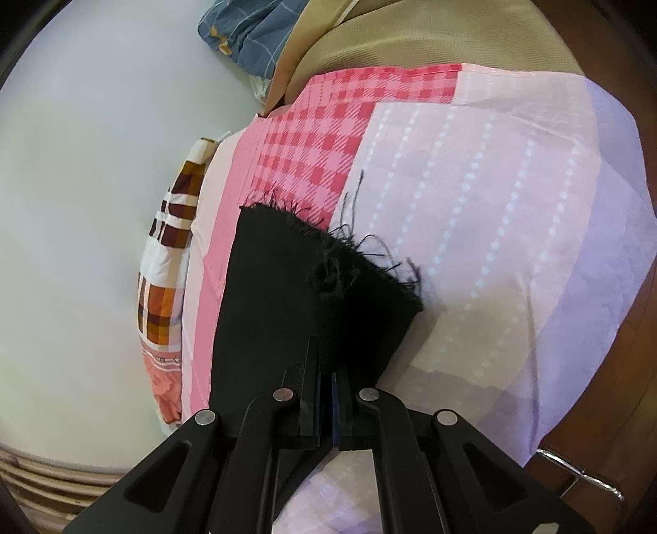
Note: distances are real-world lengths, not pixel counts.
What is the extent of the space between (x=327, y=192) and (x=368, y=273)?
0.065 m

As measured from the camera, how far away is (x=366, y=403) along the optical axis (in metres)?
0.071

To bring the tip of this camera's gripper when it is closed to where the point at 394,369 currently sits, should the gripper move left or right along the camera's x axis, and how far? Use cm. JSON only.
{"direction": "right", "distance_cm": 3.1}

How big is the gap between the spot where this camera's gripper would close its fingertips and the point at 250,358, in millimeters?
101

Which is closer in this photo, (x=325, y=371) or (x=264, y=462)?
(x=264, y=462)

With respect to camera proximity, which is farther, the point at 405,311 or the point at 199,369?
the point at 199,369

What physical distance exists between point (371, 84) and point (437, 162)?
7.79 inches

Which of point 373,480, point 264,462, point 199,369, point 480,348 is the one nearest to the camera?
point 264,462

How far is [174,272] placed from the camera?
0.542 m

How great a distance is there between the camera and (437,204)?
10.0 cm

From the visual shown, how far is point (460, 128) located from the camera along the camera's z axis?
0.292 ft

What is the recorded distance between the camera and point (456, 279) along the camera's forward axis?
95 mm

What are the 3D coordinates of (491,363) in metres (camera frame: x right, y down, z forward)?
(0.066, 0.034, 0.083)

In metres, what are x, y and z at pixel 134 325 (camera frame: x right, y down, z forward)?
(-0.622, 0.149, 0.638)

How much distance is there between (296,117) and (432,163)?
153mm

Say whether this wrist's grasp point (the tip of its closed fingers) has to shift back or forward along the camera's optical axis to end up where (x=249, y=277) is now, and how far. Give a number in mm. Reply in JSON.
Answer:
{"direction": "forward", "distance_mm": 80}

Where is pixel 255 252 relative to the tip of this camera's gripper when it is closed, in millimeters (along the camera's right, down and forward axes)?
(-60, -59, 74)

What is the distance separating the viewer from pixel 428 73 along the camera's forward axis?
6.97 inches

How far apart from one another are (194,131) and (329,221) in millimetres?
647

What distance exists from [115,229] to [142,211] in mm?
100

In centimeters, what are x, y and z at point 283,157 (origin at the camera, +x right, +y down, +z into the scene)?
(-3.8, -10.7, 20.4)

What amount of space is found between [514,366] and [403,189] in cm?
9.3

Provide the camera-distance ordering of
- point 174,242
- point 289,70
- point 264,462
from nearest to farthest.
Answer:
point 264,462 < point 289,70 < point 174,242

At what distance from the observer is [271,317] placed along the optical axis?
17.8 centimetres

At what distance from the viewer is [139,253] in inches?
22.92

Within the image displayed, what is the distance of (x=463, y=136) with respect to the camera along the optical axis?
8.8 cm

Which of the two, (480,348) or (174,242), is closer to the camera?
(480,348)
